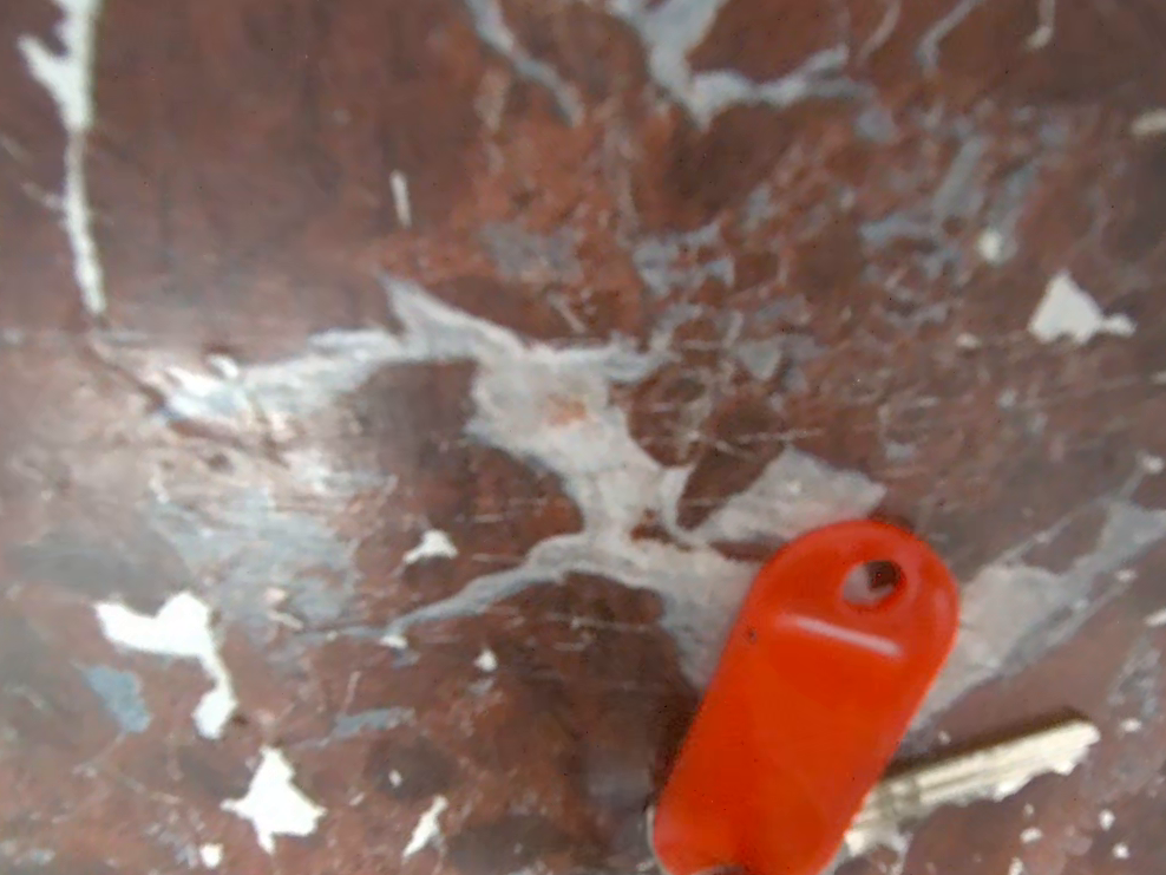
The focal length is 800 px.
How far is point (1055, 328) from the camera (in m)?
0.07
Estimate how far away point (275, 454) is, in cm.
7.0
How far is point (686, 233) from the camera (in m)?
0.07
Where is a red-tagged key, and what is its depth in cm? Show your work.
Position in the image: (844, 629)
Opposite edges: (713, 869), (899, 529)
Span in the image = √((899 - 713)² + (869 - 529)²) = 388 px
Real span ≈ 4.2 cm
Depth = focal length × real span / span in the image = 800 × 4.2 / 388 = 8.7 cm
